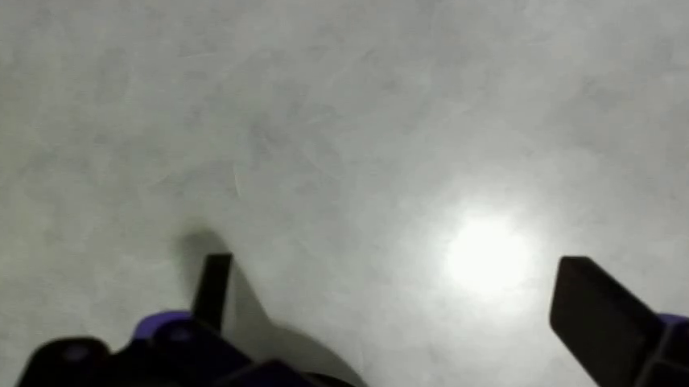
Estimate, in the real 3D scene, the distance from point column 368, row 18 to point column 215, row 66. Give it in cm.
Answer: 12.0 centimetres or so.
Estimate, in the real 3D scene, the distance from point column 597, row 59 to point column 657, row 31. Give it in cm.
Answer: 3.7 centimetres or so.
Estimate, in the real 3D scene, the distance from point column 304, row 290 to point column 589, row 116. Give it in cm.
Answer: 25.2 centimetres or so.
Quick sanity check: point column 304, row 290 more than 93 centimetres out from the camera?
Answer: no
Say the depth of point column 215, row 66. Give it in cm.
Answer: Around 44.5 centimetres.
